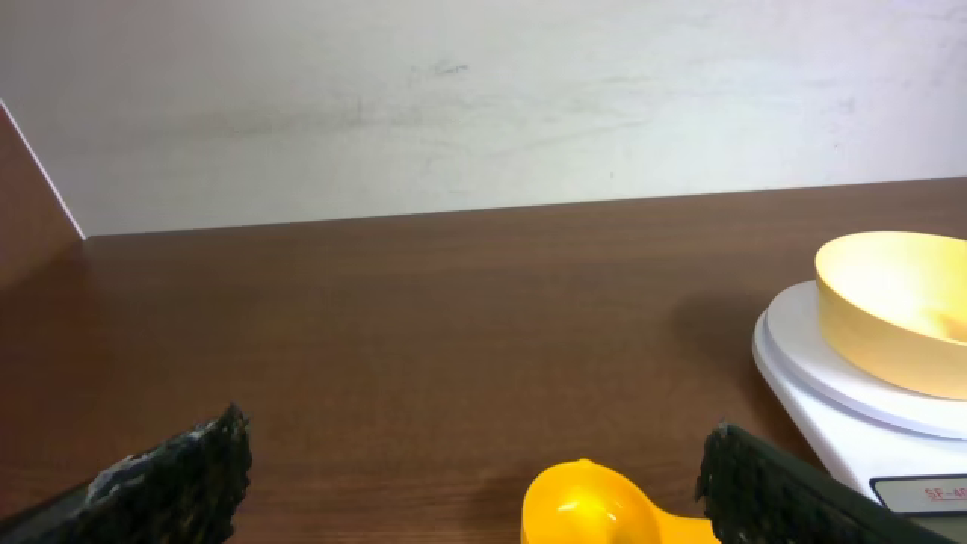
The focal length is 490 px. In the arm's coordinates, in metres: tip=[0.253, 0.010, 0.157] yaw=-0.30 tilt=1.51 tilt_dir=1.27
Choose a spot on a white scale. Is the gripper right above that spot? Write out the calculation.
White scale: pixel (824, 384)
Spot straight below the gripper: below the picture
Error right in the picture: about 0.184 m
Error up in the picture: about 0.145 m
Picture right, in the arm's axes = (cos(yaw), sin(yaw)) = (cos(-0.30), sin(-0.30)) = (0.955, -0.296)
Picture up, in the arm's axes = (-sin(yaw), cos(yaw)) = (0.296, 0.955)
Move = error right * picture right + error up * picture up = 0.184 * (0.955, -0.296) + 0.145 * (0.296, 0.955) = (0.219, 0.084) m
Goal = tip + move = (0.253, 0.010) + (0.219, 0.084) = (0.472, 0.094) m
Length of the move = sqrt(0.219^2 + 0.084^2) = 0.235 m
Lined up (within 0.02 m)? 0.235 >= 0.02, so no
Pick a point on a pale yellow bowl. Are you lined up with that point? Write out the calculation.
Pale yellow bowl: pixel (899, 309)
Spot straight below the gripper: below the picture
Error right in the picture: about 0.260 m
Error up in the picture: about 0.197 m
Picture right, in the arm's axes = (cos(yaw), sin(yaw)) = (cos(-0.30), sin(-0.30)) = (0.955, -0.296)
Picture up, in the arm's axes = (-sin(yaw), cos(yaw)) = (0.296, 0.955)
Move = error right * picture right + error up * picture up = 0.260 * (0.955, -0.296) + 0.197 * (0.296, 0.955) = (0.307, 0.111) m
Goal = tip + move = (0.253, 0.010) + (0.307, 0.111) = (0.560, 0.121) m
Length of the move = sqrt(0.307^2 + 0.111^2) = 0.326 m
Lined up (within 0.02 m)? 0.326 >= 0.02, so no
